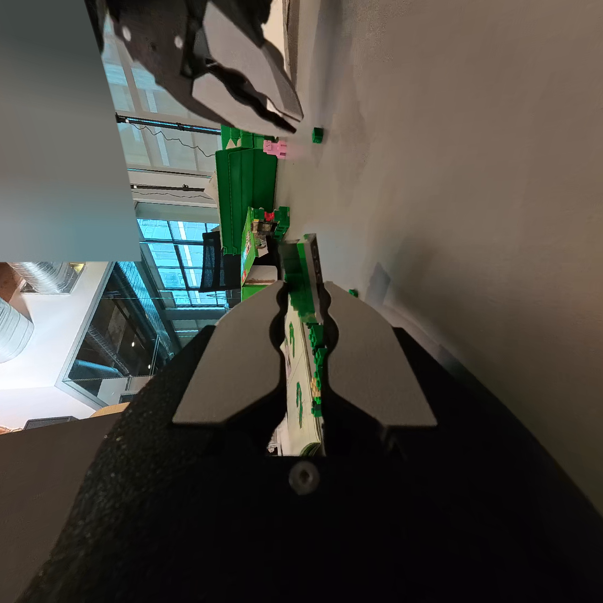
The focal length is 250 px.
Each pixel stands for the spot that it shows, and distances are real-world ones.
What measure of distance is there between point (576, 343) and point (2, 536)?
703 mm

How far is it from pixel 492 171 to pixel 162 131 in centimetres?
465.0

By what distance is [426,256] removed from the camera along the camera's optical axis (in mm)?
105

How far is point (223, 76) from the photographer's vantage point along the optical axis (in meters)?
0.208

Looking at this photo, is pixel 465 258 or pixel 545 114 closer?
pixel 545 114

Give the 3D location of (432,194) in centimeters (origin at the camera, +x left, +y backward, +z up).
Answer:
(-5.2, -10.1, 4.3)

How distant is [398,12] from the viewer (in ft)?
0.401

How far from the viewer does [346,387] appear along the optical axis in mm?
72

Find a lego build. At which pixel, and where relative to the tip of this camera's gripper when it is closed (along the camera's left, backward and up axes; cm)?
(301, 274), offset (0.0, 1.0, 0.6)

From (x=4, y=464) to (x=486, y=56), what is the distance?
777mm

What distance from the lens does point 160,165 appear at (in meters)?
3.922

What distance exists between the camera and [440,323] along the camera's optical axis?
3.83 inches

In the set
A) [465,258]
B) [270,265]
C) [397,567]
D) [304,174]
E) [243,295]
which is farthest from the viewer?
[270,265]

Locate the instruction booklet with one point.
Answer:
(298, 391)

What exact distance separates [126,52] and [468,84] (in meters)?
4.520

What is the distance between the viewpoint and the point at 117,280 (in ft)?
13.812

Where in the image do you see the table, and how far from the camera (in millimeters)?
[456, 196], 90 millimeters

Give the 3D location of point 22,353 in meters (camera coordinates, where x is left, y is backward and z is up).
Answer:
(2.666, -2.414, -0.493)

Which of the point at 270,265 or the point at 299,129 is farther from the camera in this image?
the point at 270,265

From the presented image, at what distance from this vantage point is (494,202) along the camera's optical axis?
3.00 inches
